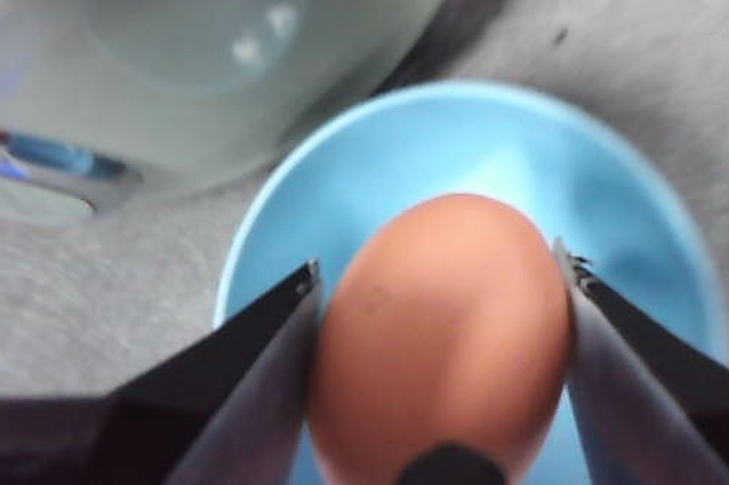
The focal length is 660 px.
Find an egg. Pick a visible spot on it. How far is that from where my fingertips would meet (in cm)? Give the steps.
Where the fingertips would meet: pixel (440, 276), depth: about 13.4 cm
Egg: pixel (444, 341), depth: about 9.7 cm
Forward = object depth - fingertip depth = 9.7 - 13.4 = -3.7 cm
Right of the fingertips: about 0.1 cm
Down from the fingertips: about 0.2 cm
Distance = sqrt(forward^2 + right^2 + down^2) = sqrt((-3.7)^2 + 0.1^2 + 0.2^2) = 3.7 cm
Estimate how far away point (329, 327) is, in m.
0.108
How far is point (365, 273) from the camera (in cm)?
11.0
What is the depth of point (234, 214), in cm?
23.8
